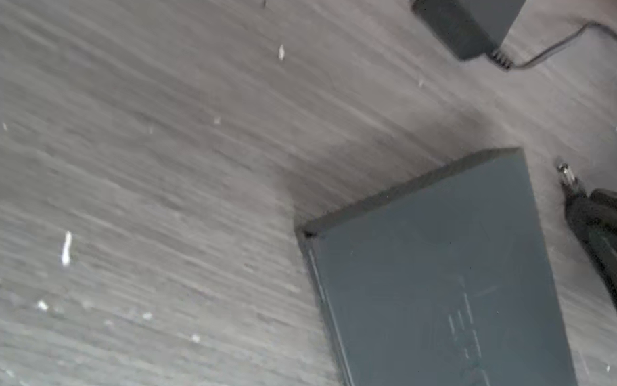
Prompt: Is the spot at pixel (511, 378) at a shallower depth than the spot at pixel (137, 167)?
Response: Nope.

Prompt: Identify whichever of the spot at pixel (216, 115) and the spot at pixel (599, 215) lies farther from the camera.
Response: The spot at pixel (599, 215).

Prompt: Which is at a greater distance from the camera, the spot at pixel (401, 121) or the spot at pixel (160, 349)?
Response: The spot at pixel (401, 121).

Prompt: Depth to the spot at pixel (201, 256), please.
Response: 16.9 centimetres.

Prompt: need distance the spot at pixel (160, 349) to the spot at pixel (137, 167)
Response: 6.1 centimetres.

